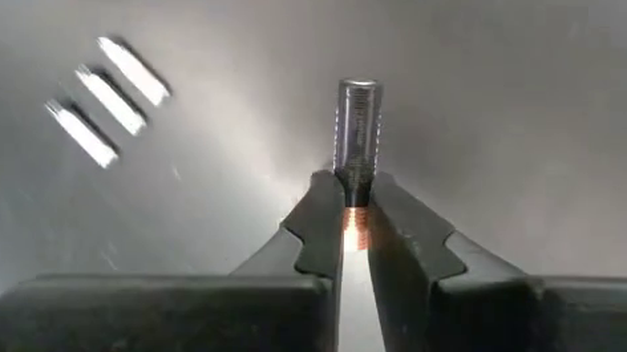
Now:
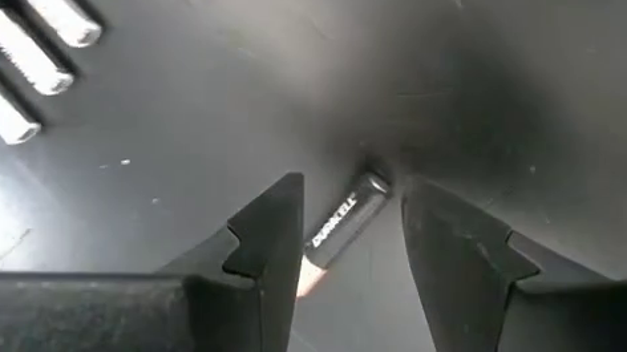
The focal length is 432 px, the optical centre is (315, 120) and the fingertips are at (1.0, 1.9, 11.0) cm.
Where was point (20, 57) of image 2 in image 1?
[111, 107]
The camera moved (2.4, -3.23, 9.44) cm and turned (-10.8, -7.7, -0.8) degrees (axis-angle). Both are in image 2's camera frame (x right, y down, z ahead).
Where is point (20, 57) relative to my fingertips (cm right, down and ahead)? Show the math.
Match in image 1: (111, 107)
Lens distortion: small
Without the rotation = (111, 107) rotated by (10.8, 7.7, 0.8) degrees = (175, 24)
Disparity in x = 175 - 20 = 155 px
Pixels from centre = 175 - 315 = -140 px
Depth = (focal length * move right - pixels from centre * move ahead) / disparity = (432 * 2.4 - (-140) * 9.44) / 155 = (1036.8 - (-1321.6)) / 155 = 2358.4 / 155 = 15.2 cm
Right of the camera = (x - centre x) * depth / focal length = (20 - 315) * 15.2 / 432 = -10.4 cm
Down from the camera = (y - centre y) * depth / focal length = (57 - 120) * 15.2 / 432 = -2.2 cm
From the fingertips = (right, down, depth) - fingertips = (-10.4, -2.2, 15.2) - (1.0, 1.9, 11.0) = (-11.4, -4.1, 4.2) cm
Between the fingers? no
